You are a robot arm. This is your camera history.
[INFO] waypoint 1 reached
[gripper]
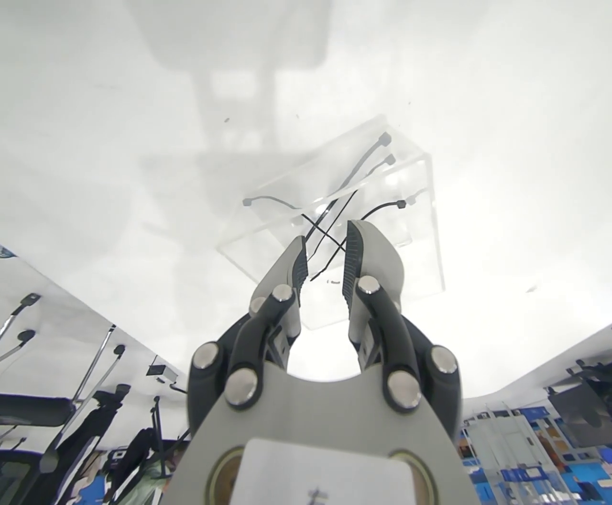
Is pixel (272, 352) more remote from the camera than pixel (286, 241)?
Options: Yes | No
No
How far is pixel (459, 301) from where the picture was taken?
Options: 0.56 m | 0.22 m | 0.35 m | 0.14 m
0.22 m
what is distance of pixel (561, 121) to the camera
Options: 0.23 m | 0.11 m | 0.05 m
0.11 m
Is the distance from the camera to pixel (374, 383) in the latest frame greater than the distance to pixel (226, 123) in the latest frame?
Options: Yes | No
No
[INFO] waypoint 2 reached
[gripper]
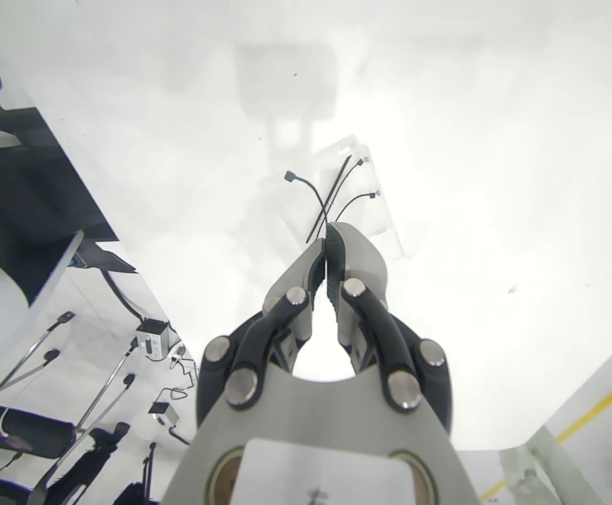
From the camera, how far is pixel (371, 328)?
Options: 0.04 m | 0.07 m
0.07 m
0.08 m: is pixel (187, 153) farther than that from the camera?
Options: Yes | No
Yes
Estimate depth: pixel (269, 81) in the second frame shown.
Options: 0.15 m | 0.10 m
0.15 m
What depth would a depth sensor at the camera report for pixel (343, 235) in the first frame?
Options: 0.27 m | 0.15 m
0.15 m
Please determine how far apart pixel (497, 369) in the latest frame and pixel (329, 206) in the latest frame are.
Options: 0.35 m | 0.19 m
0.35 m
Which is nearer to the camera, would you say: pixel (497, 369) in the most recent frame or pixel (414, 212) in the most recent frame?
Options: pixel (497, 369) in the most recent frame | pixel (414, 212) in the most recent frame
pixel (414, 212) in the most recent frame
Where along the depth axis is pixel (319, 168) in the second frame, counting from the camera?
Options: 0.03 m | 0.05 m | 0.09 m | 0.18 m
0.18 m
